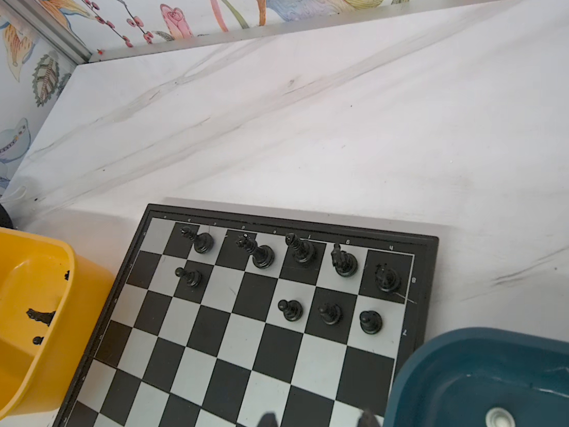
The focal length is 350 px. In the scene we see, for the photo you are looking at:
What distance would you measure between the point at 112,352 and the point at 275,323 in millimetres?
177

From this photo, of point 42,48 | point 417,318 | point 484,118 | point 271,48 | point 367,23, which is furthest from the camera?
point 42,48

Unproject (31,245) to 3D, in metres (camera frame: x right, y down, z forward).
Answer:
(-0.307, 0.039, 0.452)

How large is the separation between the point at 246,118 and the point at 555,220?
33.1cm

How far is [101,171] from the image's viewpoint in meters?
0.524

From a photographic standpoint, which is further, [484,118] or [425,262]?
[484,118]

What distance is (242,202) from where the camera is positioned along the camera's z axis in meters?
0.378

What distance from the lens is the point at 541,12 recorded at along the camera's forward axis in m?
0.309

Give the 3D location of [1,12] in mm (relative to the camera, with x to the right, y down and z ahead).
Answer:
(-483, -321, 662)

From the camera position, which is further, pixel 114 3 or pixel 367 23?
pixel 114 3

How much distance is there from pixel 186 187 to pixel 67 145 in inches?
11.75

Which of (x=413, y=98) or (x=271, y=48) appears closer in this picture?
(x=413, y=98)

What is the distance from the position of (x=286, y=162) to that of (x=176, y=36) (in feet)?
1.264

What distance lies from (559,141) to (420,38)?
0.173 m

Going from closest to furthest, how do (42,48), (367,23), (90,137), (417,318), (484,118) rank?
(417,318), (484,118), (367,23), (90,137), (42,48)

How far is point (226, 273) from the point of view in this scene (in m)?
0.320

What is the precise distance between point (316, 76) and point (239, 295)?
251 mm

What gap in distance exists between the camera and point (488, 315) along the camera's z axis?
22.7 centimetres

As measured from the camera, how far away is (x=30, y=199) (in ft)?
1.915

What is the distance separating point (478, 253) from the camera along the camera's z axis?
0.247m

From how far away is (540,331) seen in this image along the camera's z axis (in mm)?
210

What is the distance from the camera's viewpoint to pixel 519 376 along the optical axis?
198mm

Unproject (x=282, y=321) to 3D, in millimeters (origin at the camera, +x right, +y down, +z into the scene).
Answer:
(-1, 81, 275)
